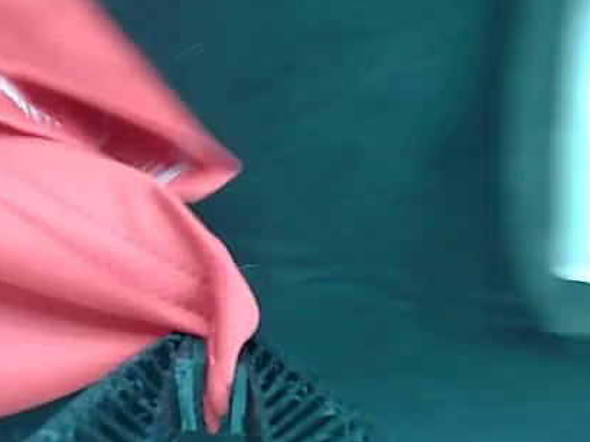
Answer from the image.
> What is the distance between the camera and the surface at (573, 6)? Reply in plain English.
7.7 inches or so.
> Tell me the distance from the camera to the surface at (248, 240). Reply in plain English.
Roughly 8.0 inches from the viewpoint.
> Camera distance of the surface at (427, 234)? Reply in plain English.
That's 8.2 inches.
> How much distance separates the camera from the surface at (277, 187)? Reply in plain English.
8.0 inches from the camera.
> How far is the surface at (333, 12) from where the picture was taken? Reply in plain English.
Roughly 8.0 inches.
